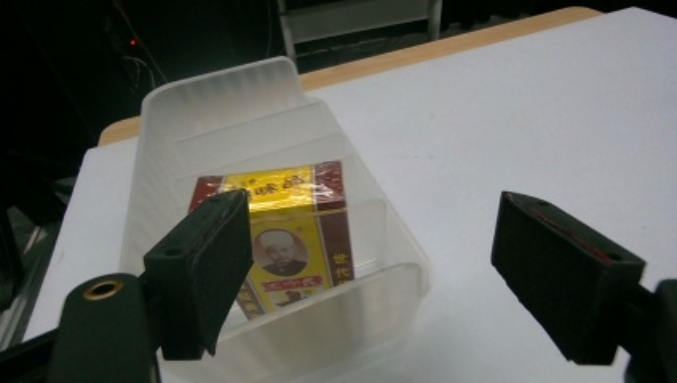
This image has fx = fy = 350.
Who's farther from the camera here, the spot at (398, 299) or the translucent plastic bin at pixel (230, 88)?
The translucent plastic bin at pixel (230, 88) sits farther back.
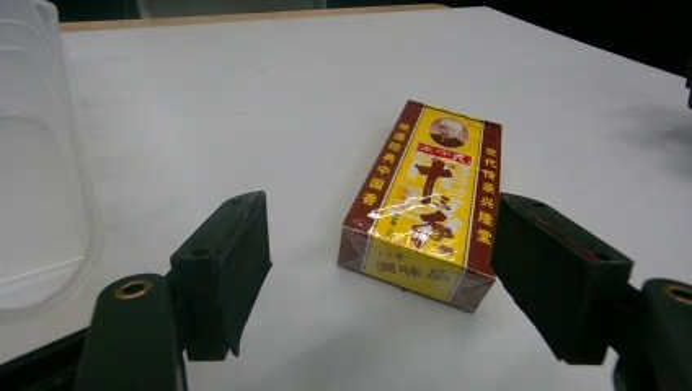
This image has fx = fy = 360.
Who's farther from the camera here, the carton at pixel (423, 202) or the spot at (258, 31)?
The spot at (258, 31) sits farther back.
